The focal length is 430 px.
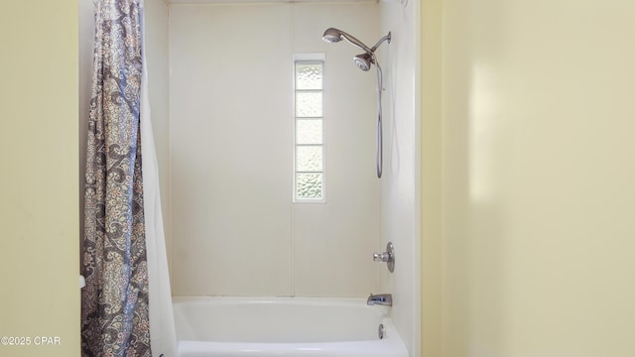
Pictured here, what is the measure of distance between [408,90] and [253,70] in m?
1.24

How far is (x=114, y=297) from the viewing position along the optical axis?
1421mm

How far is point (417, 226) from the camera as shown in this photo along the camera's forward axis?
159 cm

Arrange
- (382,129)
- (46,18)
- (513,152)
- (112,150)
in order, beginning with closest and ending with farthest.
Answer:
(46,18) < (513,152) < (112,150) < (382,129)

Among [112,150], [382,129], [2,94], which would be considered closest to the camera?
[2,94]

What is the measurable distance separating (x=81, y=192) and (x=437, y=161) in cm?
127

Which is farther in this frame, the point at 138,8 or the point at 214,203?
the point at 214,203

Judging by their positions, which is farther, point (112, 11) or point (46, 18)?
point (112, 11)

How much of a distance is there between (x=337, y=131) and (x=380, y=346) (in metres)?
1.30

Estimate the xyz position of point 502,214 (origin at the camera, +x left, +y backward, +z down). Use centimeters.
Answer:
(-46, -106, 9)

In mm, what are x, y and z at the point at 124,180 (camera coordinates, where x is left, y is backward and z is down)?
(666, -1473, 9)

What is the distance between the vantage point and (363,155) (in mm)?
2605

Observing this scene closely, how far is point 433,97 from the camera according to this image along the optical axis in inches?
62.5

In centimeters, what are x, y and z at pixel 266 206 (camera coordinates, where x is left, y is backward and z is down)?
(31, -262, 17)

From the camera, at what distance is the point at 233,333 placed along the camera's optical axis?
2.53 metres

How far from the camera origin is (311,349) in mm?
1751

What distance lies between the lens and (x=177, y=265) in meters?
2.64

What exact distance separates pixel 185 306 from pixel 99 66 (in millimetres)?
1527

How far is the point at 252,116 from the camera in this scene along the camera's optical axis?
262 centimetres

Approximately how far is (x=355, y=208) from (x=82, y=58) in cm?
165

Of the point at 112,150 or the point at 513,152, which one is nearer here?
the point at 513,152

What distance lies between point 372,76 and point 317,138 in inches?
19.7

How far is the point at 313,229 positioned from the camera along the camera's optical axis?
2617mm
